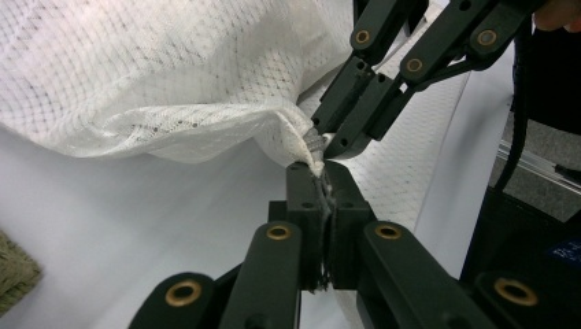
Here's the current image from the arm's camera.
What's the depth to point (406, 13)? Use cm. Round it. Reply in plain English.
Measured from the camera, point (406, 13) is 13 centimeters away.

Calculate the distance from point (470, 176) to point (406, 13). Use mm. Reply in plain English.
Point (470, 176) and point (406, 13) sit about 159 millimeters from each other.

